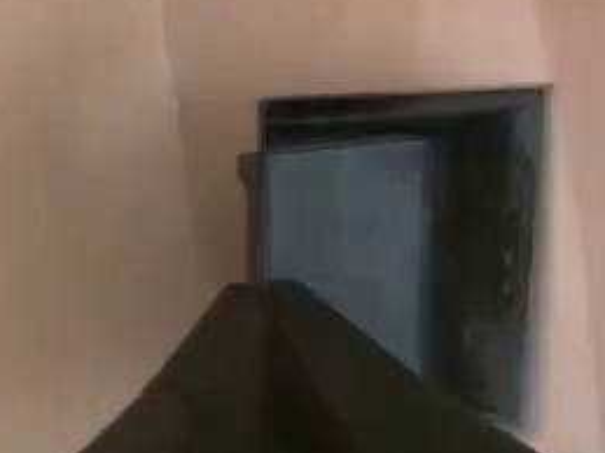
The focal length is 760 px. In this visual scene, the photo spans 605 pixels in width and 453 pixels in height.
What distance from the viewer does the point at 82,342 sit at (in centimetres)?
13.0

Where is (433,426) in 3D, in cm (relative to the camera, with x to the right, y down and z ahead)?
(1.1, 1.7, 6.9)

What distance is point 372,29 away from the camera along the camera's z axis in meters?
0.144

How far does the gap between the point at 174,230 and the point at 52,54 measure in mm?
37

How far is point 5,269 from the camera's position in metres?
0.122

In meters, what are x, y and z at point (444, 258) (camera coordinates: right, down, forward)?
(0.027, 0.006, 0.151)

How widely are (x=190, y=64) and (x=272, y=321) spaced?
57 millimetres

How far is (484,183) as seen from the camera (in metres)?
0.148

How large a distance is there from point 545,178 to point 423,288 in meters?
0.031

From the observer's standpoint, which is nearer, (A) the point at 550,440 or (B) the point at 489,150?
(B) the point at 489,150

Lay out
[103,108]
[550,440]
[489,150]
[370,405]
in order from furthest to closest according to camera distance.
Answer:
[550,440], [489,150], [103,108], [370,405]

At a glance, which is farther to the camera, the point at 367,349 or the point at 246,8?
the point at 246,8

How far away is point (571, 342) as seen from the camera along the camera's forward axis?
0.579 feet

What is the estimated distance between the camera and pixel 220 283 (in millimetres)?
139

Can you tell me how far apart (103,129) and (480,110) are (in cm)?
6.7

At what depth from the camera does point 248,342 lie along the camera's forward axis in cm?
8.4

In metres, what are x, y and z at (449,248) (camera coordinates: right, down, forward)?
(0.027, 0.004, 0.150)

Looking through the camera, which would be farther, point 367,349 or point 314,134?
point 314,134

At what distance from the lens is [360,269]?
0.471ft

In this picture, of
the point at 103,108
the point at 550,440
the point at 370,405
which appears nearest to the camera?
the point at 370,405

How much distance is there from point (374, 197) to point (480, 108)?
0.025m

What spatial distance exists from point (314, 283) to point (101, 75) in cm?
5.3

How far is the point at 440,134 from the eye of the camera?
0.481ft
